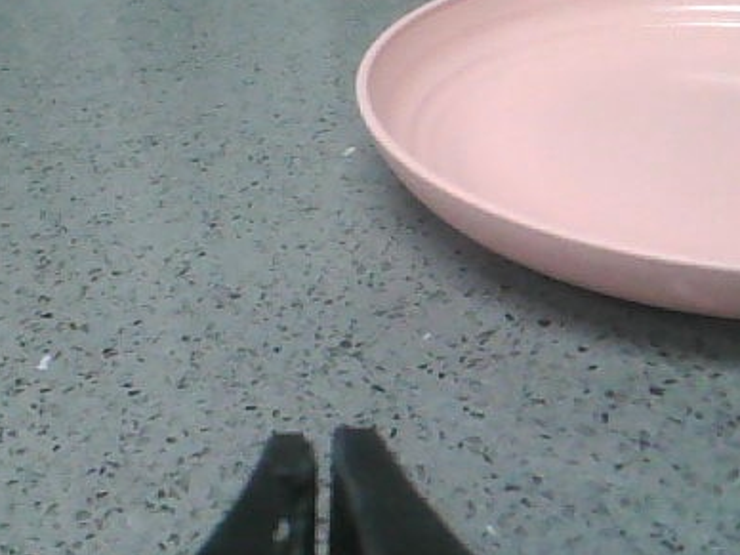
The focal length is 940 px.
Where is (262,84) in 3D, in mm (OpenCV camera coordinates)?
(-40, -71, 345)

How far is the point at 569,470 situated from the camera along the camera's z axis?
0.183 metres

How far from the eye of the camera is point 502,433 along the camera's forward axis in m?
0.192

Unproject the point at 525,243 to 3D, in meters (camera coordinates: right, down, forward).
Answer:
(0.034, -0.008, 0.208)

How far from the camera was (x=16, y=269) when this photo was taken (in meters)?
0.247

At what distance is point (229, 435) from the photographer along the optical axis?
19.3 cm

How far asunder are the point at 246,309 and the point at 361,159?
8.3 centimetres

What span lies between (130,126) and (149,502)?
6.85 inches

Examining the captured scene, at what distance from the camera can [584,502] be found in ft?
0.580

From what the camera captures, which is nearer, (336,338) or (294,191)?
(336,338)

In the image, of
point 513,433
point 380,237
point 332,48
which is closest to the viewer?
point 513,433

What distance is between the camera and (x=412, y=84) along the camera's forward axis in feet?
0.974

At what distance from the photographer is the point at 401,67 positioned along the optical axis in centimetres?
29.6

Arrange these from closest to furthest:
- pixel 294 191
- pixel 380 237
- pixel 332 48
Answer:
pixel 380 237
pixel 294 191
pixel 332 48

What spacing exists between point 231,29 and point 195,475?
25.8 centimetres

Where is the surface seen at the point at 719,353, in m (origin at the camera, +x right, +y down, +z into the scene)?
(0.076, 0.017, 0.211)

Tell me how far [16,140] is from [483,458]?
208 mm

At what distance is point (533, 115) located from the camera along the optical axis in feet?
0.985

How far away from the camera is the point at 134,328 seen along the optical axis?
223 mm

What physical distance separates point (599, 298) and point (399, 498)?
0.475ft

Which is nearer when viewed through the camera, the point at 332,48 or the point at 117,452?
the point at 117,452

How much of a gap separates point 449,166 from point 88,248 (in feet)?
0.342

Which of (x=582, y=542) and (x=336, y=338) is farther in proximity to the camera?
(x=336, y=338)
